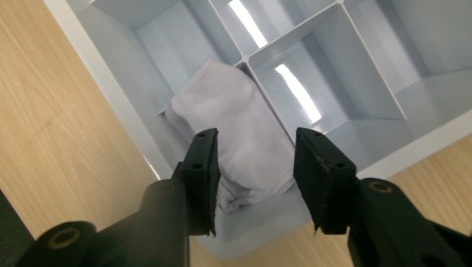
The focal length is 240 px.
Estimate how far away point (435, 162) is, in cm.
19.1
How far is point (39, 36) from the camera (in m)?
0.191
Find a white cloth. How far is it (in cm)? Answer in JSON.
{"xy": [245, 138], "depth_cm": 13.7}
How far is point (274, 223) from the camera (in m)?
0.115
